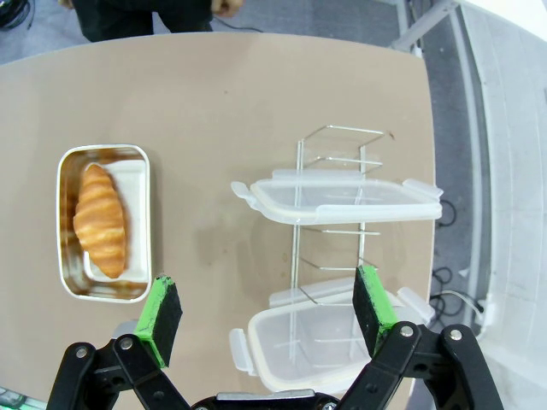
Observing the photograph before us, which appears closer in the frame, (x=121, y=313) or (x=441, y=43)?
(x=121, y=313)

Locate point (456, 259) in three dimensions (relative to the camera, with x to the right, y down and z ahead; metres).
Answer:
(0.930, 0.254, 1.413)

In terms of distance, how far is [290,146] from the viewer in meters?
0.404

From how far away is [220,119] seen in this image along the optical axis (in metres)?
0.397

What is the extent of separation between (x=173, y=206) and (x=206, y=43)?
0.780ft

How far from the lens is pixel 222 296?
15.27 inches

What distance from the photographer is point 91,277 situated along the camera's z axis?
1.222 ft

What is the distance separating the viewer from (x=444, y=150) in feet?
4.675

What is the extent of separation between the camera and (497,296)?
1.279 metres

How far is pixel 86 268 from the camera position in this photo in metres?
0.373

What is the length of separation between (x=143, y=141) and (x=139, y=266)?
0.551ft

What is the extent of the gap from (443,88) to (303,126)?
57.50 inches

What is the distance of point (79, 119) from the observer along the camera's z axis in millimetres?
379

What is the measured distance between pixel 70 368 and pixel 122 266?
0.317 m

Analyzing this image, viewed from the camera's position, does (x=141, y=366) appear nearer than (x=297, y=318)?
Yes

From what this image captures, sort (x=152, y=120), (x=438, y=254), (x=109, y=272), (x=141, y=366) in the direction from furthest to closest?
(x=438, y=254)
(x=152, y=120)
(x=109, y=272)
(x=141, y=366)

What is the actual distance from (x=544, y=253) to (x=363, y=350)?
1239 millimetres

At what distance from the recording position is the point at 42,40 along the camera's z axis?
1165 millimetres

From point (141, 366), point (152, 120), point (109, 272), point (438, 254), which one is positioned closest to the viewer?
point (141, 366)

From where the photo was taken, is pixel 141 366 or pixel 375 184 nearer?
pixel 141 366

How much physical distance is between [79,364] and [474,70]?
2.060m

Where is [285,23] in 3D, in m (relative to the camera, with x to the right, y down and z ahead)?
(0.037, -0.921, 1.341)

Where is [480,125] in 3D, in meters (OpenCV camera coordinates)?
(1.150, -0.477, 1.449)
